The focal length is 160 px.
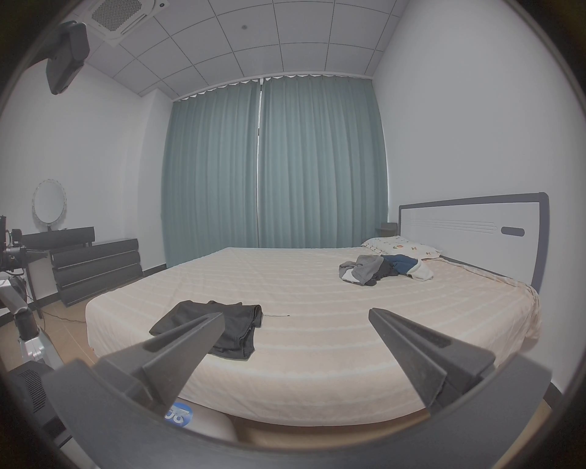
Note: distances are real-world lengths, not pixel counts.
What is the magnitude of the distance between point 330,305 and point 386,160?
210.1 centimetres

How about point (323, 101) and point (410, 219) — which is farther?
point (323, 101)

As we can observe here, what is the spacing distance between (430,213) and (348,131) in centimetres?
144.9

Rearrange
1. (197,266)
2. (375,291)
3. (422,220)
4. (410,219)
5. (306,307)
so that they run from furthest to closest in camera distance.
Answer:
1. (410,219)
2. (422,220)
3. (197,266)
4. (375,291)
5. (306,307)

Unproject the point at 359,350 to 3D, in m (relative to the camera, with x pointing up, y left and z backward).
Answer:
(-0.279, -0.162, -0.310)

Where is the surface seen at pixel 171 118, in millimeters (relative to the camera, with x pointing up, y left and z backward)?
(1985, 2072, -1908)

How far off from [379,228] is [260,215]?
61.34 inches

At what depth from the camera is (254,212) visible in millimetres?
1986

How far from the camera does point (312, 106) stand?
178.7 cm

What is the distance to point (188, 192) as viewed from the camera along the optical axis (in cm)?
201.7

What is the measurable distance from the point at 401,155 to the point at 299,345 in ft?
6.68

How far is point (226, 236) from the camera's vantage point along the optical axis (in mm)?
2047

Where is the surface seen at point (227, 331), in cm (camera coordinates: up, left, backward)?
(-26.1, 17.5, -36.7)

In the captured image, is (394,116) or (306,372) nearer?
(306,372)

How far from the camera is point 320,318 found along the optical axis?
0.46m

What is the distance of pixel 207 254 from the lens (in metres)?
2.09

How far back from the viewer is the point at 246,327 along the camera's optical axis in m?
0.40

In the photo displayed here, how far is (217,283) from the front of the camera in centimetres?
72.9

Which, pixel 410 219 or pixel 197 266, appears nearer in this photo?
pixel 197 266

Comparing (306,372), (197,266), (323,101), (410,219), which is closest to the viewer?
(306,372)

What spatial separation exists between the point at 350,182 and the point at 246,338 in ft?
6.42

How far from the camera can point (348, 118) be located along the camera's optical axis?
5.817 ft

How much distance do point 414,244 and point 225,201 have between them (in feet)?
7.05
